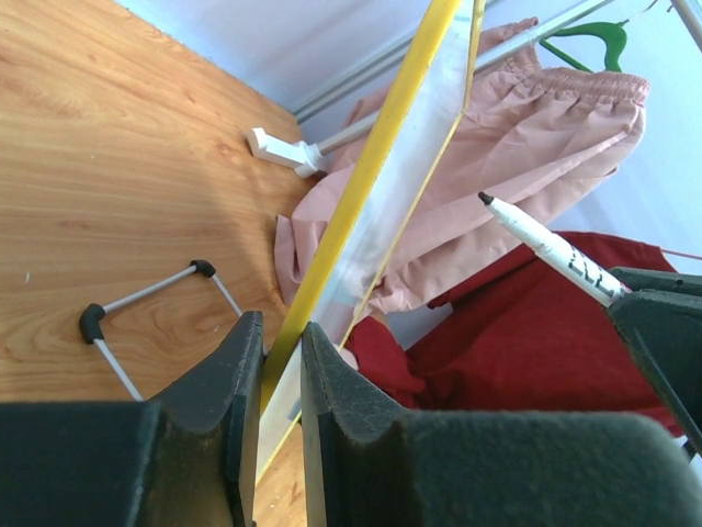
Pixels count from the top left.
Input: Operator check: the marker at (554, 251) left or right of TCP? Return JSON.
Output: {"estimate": "right"}
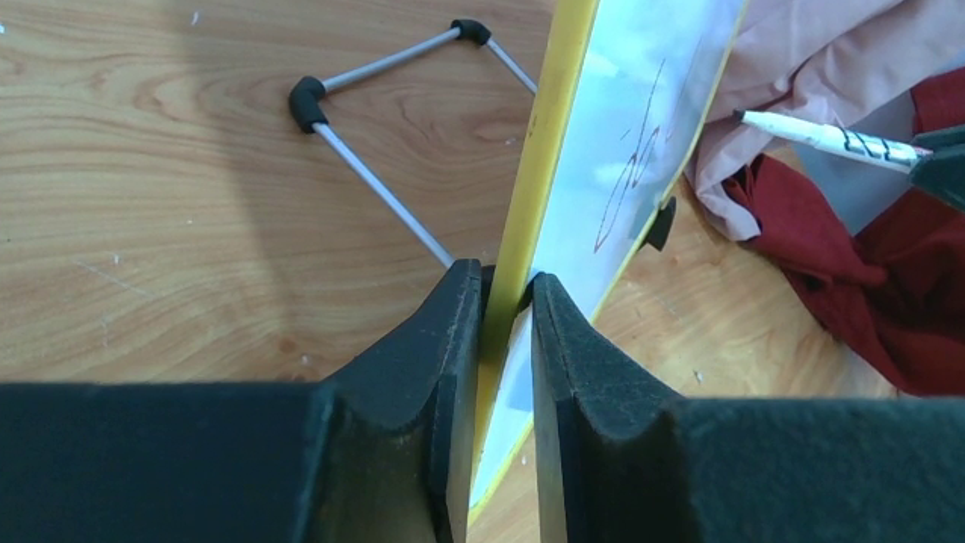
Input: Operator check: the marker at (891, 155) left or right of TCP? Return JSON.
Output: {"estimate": "right"}
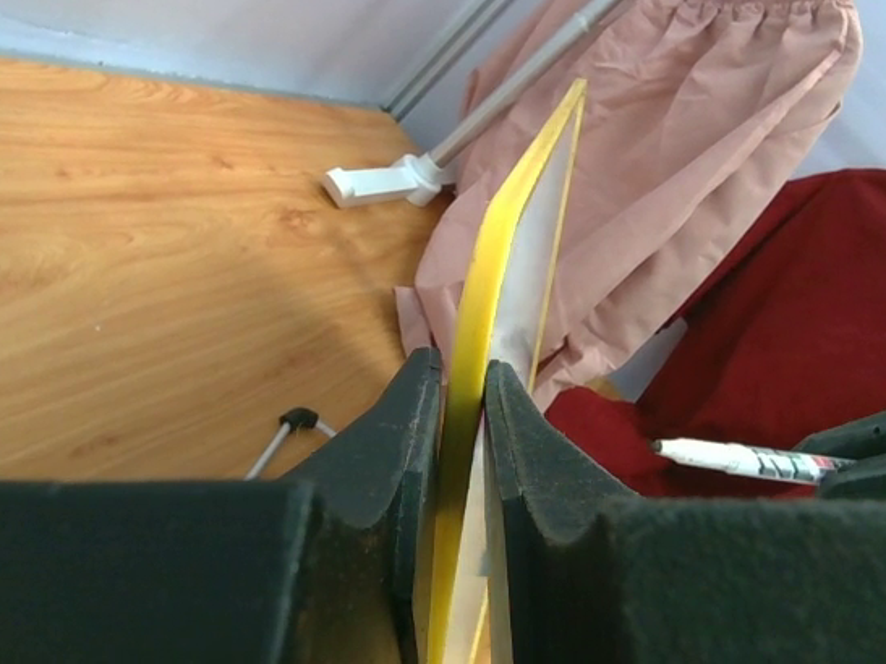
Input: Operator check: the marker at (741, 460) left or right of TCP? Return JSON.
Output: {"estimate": "right"}
